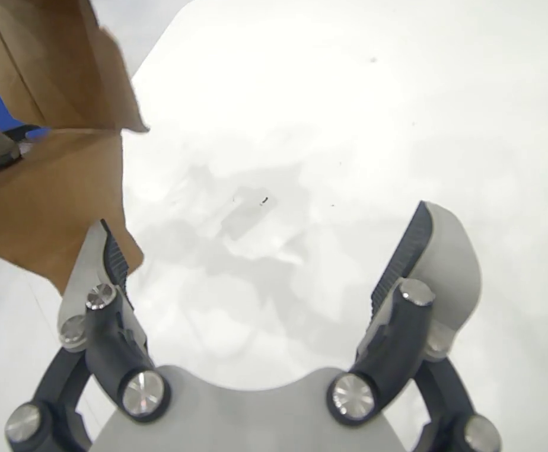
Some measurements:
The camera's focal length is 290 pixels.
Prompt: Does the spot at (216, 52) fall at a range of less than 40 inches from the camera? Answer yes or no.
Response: Yes.

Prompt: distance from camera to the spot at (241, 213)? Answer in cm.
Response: Around 33.1 centimeters.

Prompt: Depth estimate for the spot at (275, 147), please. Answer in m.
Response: Around 0.343 meters.

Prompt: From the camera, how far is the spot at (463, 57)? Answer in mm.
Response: Around 288 millimeters.

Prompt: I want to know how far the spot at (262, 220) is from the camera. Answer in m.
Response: Around 0.316 meters.

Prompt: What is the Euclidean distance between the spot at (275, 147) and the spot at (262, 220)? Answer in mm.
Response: Around 95 millimeters.

